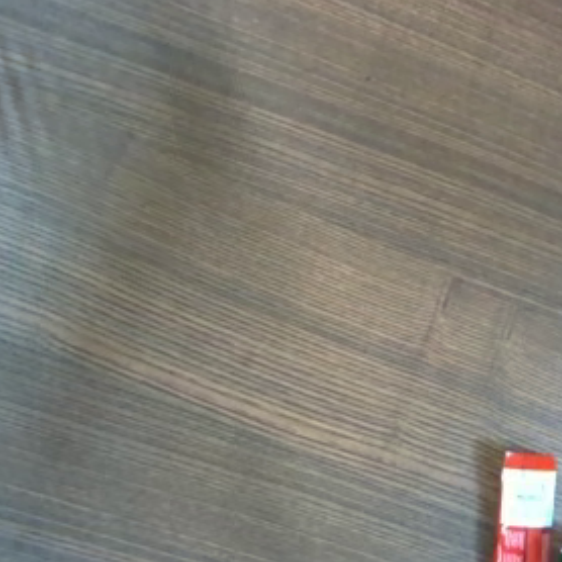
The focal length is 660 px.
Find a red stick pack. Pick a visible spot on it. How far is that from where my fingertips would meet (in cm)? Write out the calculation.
Where the fingertips would meet: pixel (294, 500), depth ≈ 9.5 cm
Red stick pack: pixel (522, 556), depth ≈ 29.9 cm
Ahead = object depth − fingertip depth = 29.9 − 9.5 = 20.4 cm
Right of the fingertips ≈ 10.2 cm
Down from the fingertips ≈ 9.9 cm
Distance = √(ahead² + right² + down²) = √(20.4² + 10.2² + 9.9²) = 24.9 cm
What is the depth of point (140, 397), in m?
0.29
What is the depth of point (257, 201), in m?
0.31
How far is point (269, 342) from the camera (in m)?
0.30
